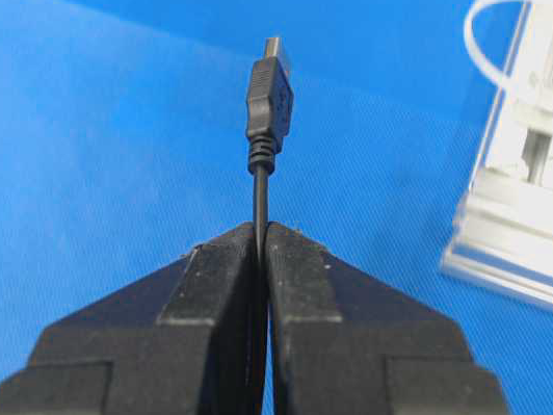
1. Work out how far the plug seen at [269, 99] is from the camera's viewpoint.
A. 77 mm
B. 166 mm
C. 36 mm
B.
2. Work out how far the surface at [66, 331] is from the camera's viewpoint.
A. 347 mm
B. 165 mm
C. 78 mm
C.
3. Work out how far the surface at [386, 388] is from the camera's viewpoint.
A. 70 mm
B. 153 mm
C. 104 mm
A.
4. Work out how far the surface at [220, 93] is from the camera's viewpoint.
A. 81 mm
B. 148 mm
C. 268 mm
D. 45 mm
C.
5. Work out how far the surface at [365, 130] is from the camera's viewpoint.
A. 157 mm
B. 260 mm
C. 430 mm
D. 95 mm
B.
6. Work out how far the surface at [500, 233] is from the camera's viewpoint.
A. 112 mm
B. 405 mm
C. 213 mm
C.
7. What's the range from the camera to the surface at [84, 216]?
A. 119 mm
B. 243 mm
B.
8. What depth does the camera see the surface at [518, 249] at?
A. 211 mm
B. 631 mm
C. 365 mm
A.
